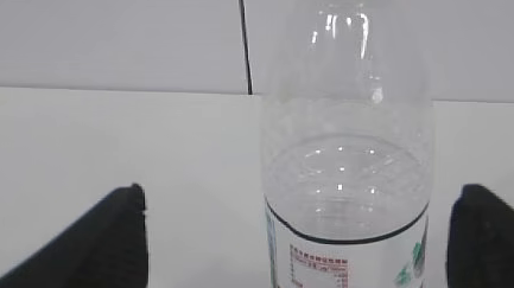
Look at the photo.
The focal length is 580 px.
In this wrist-cam shot, is the bottle at pixel (347, 179) on the left or the right side of the fingers?
A) right
B) left
A) right
